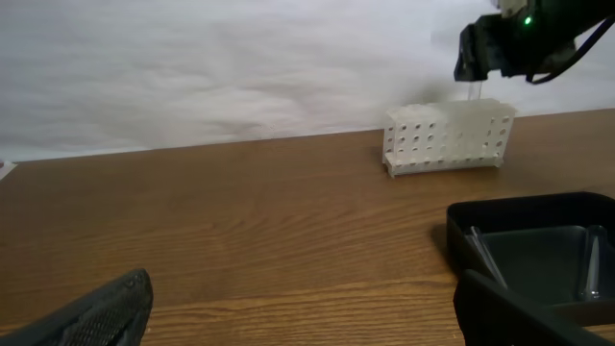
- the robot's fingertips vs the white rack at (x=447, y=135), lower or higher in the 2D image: lower
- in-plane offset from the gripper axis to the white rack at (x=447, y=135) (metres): right: 0.192; down: 0.080
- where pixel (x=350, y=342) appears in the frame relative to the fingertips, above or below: below
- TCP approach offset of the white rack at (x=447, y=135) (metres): 0.377
